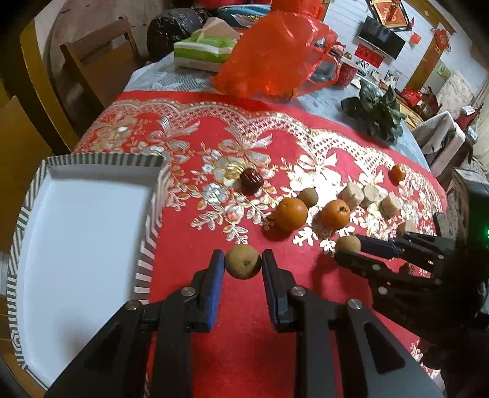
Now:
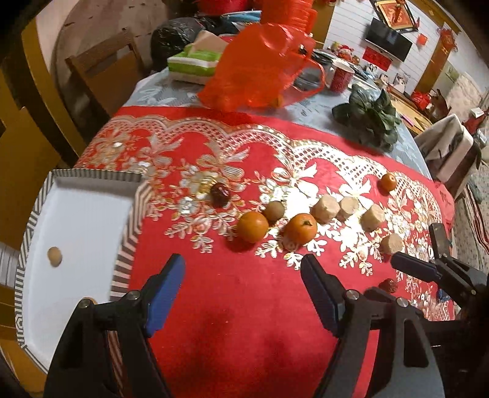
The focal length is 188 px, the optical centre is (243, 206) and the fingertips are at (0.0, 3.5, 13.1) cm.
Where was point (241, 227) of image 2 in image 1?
[282, 214]
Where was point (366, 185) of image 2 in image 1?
[379, 175]
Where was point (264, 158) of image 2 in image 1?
[287, 145]
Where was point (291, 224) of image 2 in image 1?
[326, 210]
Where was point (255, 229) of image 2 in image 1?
[296, 216]
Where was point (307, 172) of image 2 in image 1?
[329, 161]
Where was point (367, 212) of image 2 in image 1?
[384, 200]
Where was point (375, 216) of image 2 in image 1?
[393, 204]
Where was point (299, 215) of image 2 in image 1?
[334, 201]
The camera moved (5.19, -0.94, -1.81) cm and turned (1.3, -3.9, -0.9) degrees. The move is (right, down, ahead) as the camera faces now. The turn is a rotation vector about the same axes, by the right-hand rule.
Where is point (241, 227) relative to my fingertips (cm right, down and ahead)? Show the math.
Same point in image 1: (282, 214)
Lens distortion: small
Corrected for the turn = (282, 214) rotated by (-1.3, 3.9, 0.9) degrees = (295, 219)
Parallax in x = 295 − 241 = 54 px
Pixels from centre = 295 − 243 = 52 px
Depth = (focal length × move right − pixels from centre × move ahead) ÷ parallax = (188 × 5.19 − 52 × (-1.81)) ÷ 54 = (975.72 − (-94.12)) ÷ 54 = 1069.84 ÷ 54 = 19.8 cm
Right of the camera = (x − centre x) × depth ÷ focal length = (241 − 243) × 19.8 ÷ 188 = -0.2 cm
Down from the camera = (y − centre y) × depth ÷ focal length = (227 − 206) × 19.8 ÷ 188 = 2.2 cm
From the fingertips = (right, down, depth) − fingertips = (-0.2, 2.2, 19.8) − (0.0, 3.5, 13.1) = (-0.2, -1.3, 6.7) cm
Between the fingers? no
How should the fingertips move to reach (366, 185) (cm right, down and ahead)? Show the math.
Same point in image 1: (379, 175)
Lens distortion: too large to triangulate
Depth by eye ≈ 26.9 cm
Right of the camera ≈ 21.1 cm
Down from the camera ≈ -3.6 cm
From the fingertips = (right, down, depth) − fingertips = (21.1, -3.6, 26.9) − (0.0, 3.5, 13.1) = (21.1, -7.1, 13.8) cm
Between the fingers? no
